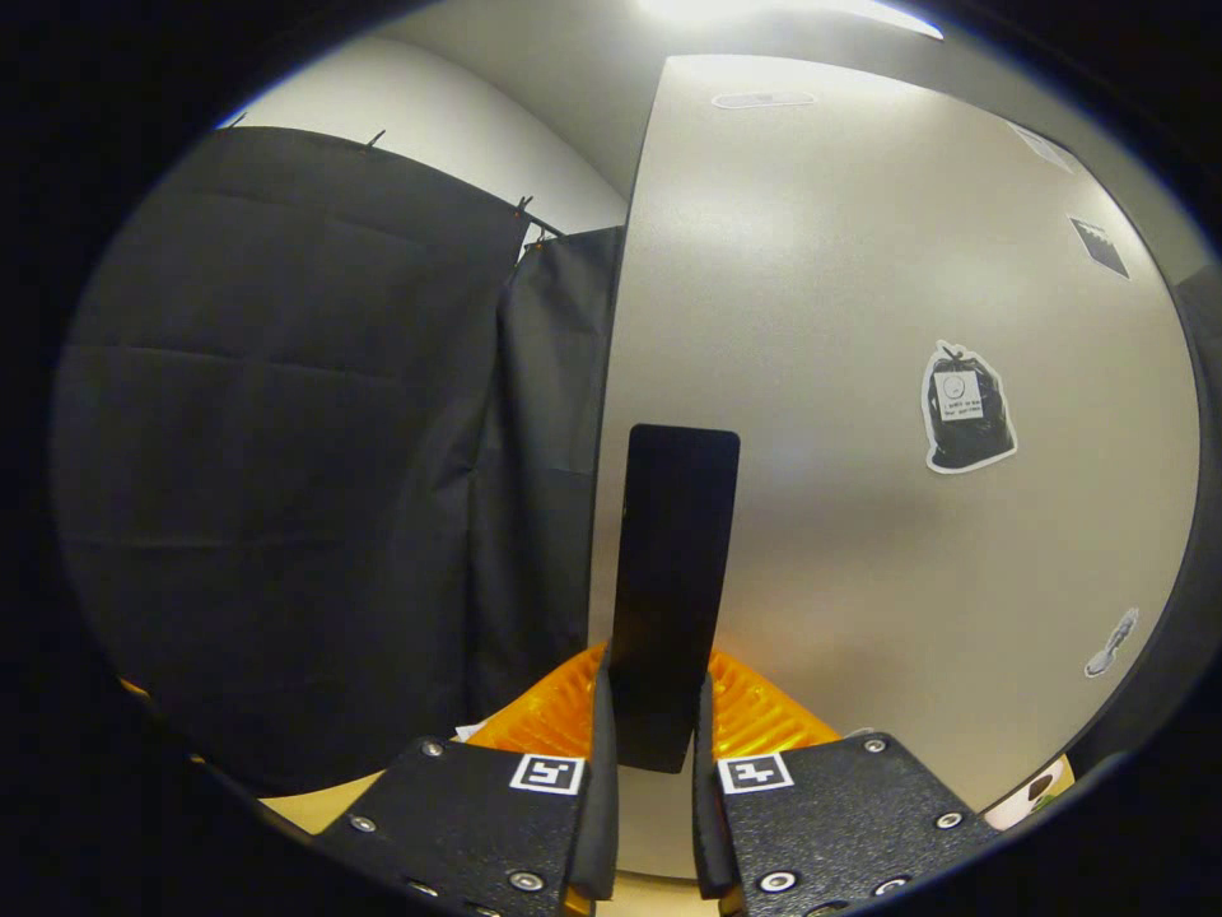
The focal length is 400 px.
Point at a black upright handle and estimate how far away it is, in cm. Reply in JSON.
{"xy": [670, 572], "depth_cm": 11.6}
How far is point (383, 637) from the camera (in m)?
0.56
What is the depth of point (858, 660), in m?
0.13
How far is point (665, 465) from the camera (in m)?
0.12
